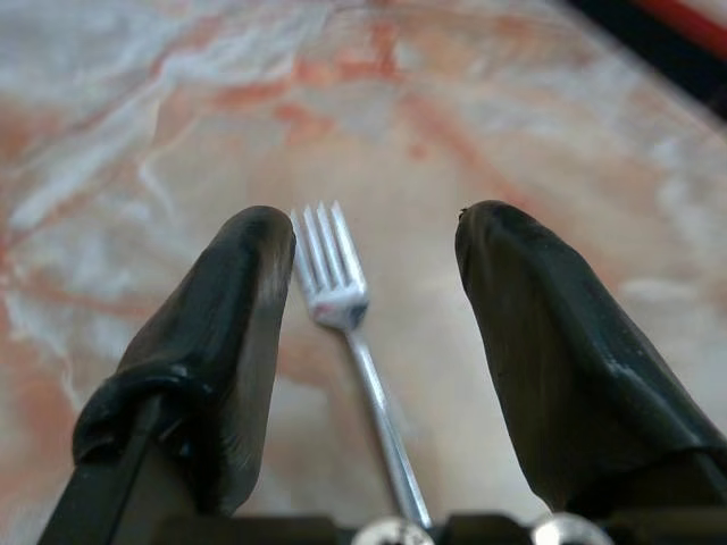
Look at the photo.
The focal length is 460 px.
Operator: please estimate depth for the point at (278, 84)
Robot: 30.2 cm.
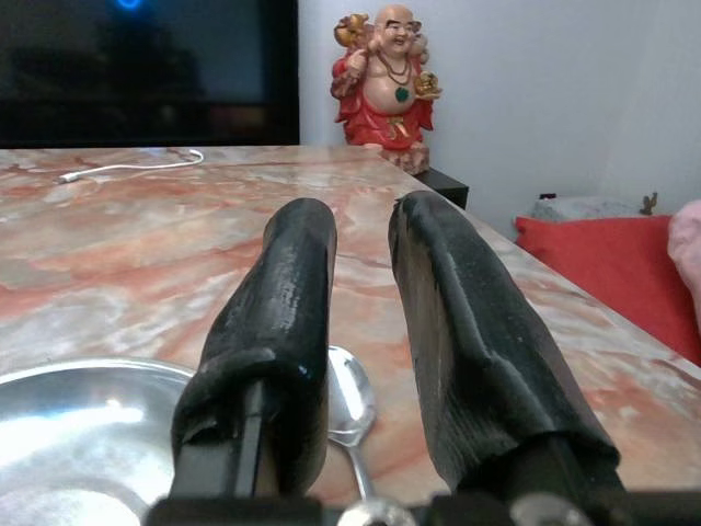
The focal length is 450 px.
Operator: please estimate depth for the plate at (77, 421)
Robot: 21.9 cm.
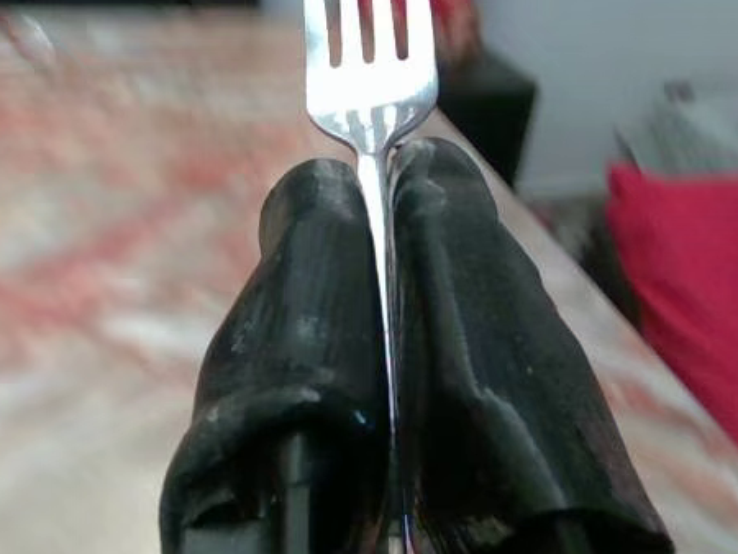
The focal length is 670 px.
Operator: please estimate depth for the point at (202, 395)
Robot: 7.3 cm.
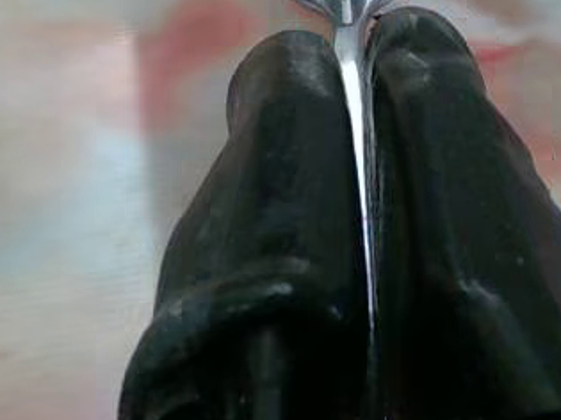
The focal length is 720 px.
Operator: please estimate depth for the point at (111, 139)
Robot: 14.5 cm.
